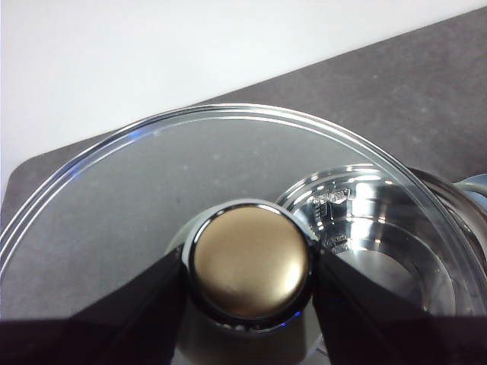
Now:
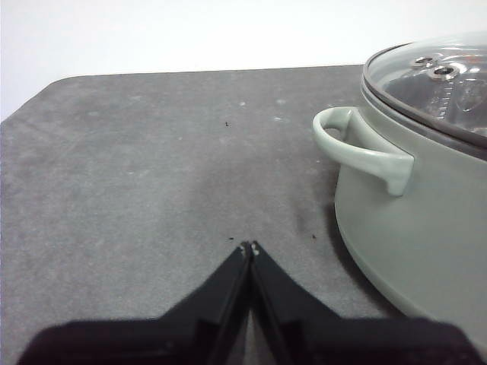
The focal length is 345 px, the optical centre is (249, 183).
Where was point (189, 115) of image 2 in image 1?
[147, 197]
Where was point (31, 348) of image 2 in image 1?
on the gripper
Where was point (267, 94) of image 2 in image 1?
[205, 149]
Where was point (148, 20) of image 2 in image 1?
[79, 102]
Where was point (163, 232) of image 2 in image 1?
hidden
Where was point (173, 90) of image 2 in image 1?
[124, 164]
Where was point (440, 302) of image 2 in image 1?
out of view
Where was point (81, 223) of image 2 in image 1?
hidden
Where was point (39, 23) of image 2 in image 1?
out of view
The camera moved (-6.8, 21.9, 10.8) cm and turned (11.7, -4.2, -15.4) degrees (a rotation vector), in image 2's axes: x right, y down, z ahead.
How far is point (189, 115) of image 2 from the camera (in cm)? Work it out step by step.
In image 1: (147, 197)
Lens distortion: small
Without the rotation = (147, 197) rotated by (-11.7, 4.2, 15.4) degrees = (162, 243)
Disparity in y = 243 − 115 = 128 px
Pixels from centre = 243 − 183 = 60 px
Depth = (focal length × move down − pixels from centre × move ahead) / disparity = (345 × 21.9 − 60 × 10.8) / 128 = (7555.5 − 648) / 128 = 6907.5 / 128 = 54.0 cm
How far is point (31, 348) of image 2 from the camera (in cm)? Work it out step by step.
In image 1: it moves with the camera, so can't triangulate
Depth ≈ 5.2 cm
